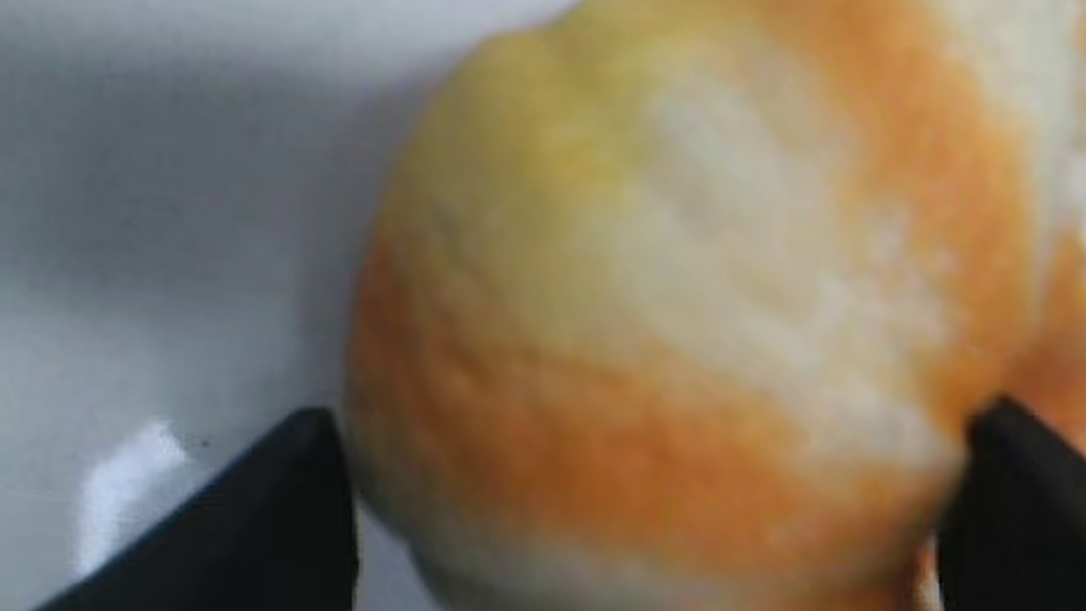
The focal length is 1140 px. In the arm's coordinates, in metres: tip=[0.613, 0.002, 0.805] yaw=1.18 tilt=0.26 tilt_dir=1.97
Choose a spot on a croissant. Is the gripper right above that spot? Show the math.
Croissant: at (756, 327)
Spot straight below the gripper: (655, 500)
Error right in the picture ≈ 0.005 m
Error up in the picture ≈ 0.026 m
Picture right, in the arm's axes = (cos(yaw), sin(yaw)) = (cos(1.18), sin(1.18)) = (0.381, 0.925)
Picture up, in the arm's axes = (-sin(yaw), cos(yaw)) = (-0.925, 0.381)
Move = error right · picture right + error up · picture up = 0.005 · (0.381, 0.925) + 0.026 · (-0.925, 0.381) = (-0.022, 0.015) m
Goal = tip + move = (0.613, 0.002) + (-0.022, 0.015) = (0.591, 0.017) m
Length of the move = √((-0.022)² + 0.015²) = 0.027 m
Lined up (within 0.02 m)? 0.027 ≥ 0.02, so no
